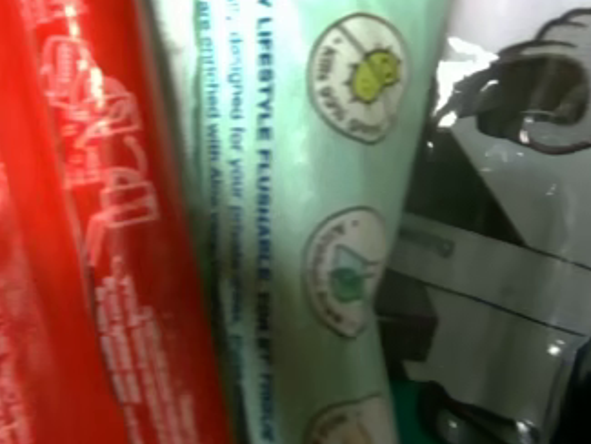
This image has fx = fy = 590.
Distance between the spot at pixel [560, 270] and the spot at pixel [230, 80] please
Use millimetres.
56 mm

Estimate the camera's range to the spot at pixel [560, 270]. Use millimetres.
87 mm

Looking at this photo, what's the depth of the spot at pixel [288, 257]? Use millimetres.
68 mm

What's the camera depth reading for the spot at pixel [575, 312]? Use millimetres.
88 mm

